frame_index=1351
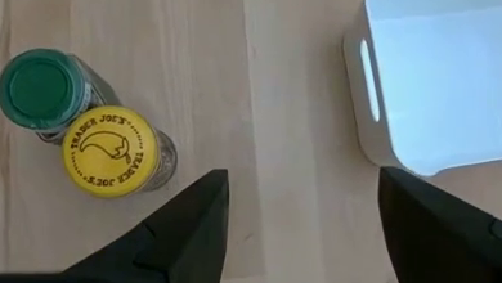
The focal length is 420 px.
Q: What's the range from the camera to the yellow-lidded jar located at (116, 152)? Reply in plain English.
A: The distance from the camera to the yellow-lidded jar located at (116, 152) is 9 inches.
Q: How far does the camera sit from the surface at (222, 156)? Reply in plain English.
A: The surface at (222, 156) has a depth from the camera of 13 inches.
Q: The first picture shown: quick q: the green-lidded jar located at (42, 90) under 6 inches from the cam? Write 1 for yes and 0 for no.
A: 0
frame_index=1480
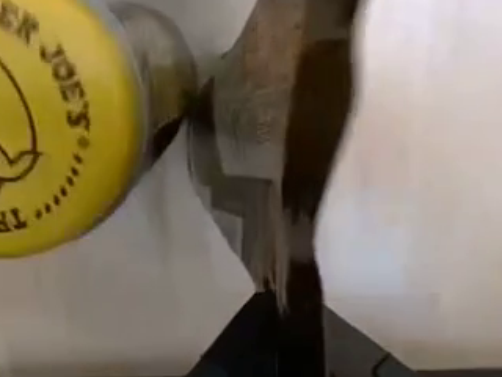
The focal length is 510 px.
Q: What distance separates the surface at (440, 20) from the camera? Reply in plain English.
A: From the viewpoint of this photo, the surface at (440, 20) is 7 inches away.
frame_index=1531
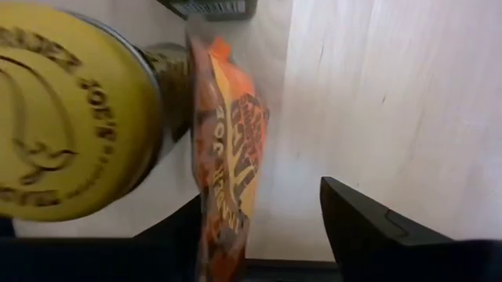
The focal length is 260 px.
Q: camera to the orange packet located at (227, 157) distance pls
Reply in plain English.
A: The orange packet located at (227, 157) appears at a camera distance of 3 inches.
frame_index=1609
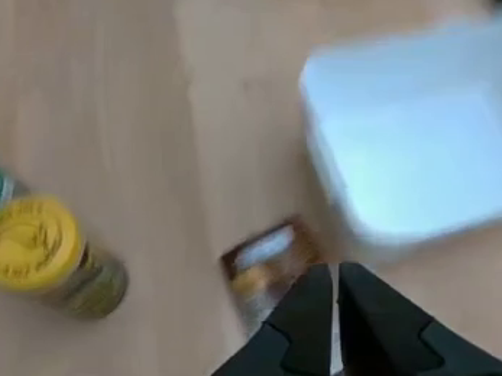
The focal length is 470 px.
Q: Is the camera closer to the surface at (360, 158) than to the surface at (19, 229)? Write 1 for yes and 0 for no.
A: 0
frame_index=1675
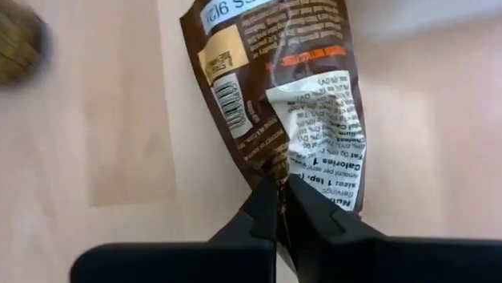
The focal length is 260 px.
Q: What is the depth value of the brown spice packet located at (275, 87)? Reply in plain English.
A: The brown spice packet located at (275, 87) has a depth from the camera of 4 inches.
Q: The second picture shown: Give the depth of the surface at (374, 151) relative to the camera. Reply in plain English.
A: The distance from the camera to the surface at (374, 151) is 8 inches.
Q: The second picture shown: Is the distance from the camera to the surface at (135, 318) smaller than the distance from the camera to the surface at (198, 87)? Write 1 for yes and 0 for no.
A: 0
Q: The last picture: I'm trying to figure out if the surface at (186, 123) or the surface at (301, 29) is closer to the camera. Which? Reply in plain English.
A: Between the surface at (301, 29) and the surface at (186, 123), the nearer to the camera turns out to be the surface at (301, 29).
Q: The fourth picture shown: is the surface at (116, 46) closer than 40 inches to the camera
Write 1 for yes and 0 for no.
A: 1
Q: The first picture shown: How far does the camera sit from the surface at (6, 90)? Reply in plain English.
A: The z-distance from the camera to the surface at (6, 90) is 9 inches.
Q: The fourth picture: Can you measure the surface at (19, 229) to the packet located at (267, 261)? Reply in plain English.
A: The straight-line distance between the surface at (19, 229) and the packet located at (267, 261) is 6 inches.
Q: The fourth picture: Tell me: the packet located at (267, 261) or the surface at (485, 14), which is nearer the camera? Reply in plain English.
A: Of the packet located at (267, 261) and the surface at (485, 14), the lower depth value goes to the packet located at (267, 261).
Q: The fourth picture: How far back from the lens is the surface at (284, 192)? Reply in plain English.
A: From the lens, the surface at (284, 192) is about 14 inches away.
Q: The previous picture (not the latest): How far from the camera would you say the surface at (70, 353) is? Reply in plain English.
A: From the lens, the surface at (70, 353) is about 13 inches away.
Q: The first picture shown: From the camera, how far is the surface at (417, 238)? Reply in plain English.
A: The distance from the camera to the surface at (417, 238) is 3 inches.
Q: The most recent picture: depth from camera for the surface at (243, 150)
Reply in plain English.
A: The photo places the surface at (243, 150) at a depth of 4 inches.
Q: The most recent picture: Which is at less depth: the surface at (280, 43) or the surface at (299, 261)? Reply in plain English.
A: Looking at the surface at (280, 43) and the surface at (299, 261), the camera sits closer to the surface at (299, 261).
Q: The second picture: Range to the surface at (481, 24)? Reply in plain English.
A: The camera depth at the surface at (481, 24) is 7 inches.
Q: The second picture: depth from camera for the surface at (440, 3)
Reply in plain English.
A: The surface at (440, 3) is at a depth of 7 inches.
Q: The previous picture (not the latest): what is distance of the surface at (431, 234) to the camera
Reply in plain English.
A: The surface at (431, 234) has a depth from the camera of 12 inches.
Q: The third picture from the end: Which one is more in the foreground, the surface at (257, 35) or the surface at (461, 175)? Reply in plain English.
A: In the depth comparison of the surface at (257, 35) and the surface at (461, 175), the closer one is the surface at (257, 35).
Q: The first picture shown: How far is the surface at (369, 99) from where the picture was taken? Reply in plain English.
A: The distance between the lens and the surface at (369, 99) is 11 inches.
